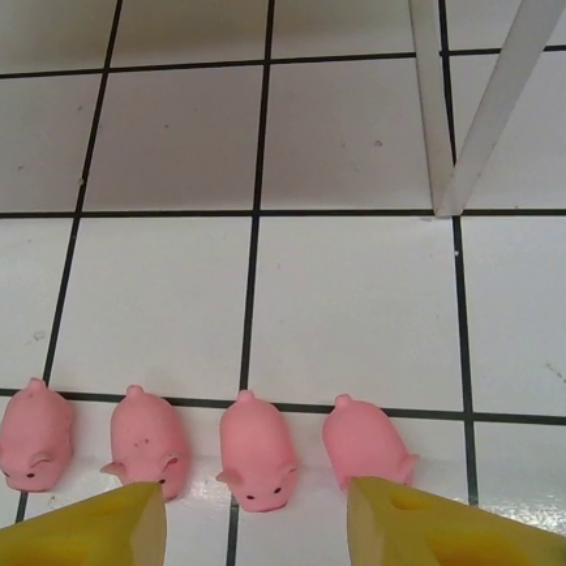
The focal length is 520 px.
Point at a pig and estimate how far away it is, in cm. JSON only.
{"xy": [33, 449], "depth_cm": 22.0}
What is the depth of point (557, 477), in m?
0.211
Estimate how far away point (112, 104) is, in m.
0.307
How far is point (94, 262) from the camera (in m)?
0.274
